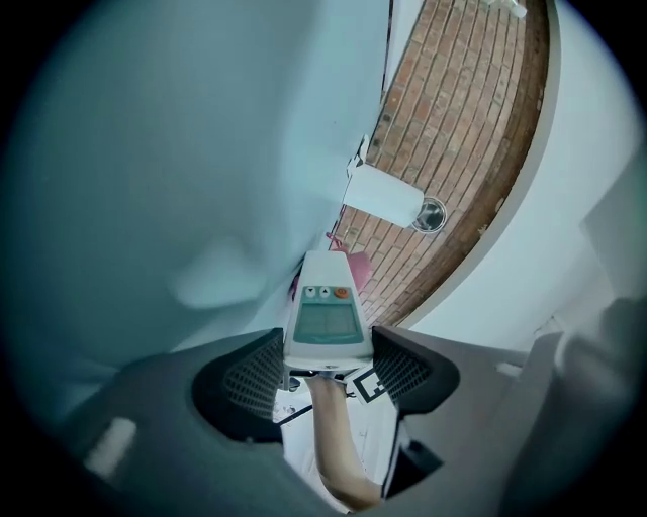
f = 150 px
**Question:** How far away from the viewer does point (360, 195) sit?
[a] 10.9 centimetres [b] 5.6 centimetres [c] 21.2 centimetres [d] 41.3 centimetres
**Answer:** [d] 41.3 centimetres

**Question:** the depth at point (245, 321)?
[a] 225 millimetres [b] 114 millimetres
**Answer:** [b] 114 millimetres

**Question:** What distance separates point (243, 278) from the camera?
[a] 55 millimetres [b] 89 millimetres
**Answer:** [b] 89 millimetres

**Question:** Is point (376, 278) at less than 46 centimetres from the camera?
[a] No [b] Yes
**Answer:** [a] No

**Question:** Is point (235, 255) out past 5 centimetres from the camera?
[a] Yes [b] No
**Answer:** [a] Yes

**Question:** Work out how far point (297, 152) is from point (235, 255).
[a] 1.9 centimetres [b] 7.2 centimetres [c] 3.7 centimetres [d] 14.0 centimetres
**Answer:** [b] 7.2 centimetres

